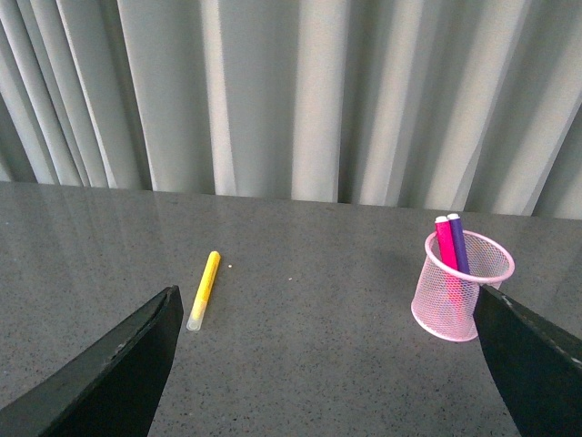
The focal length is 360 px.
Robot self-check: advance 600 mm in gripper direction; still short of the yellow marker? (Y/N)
N.
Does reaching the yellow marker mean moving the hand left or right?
left
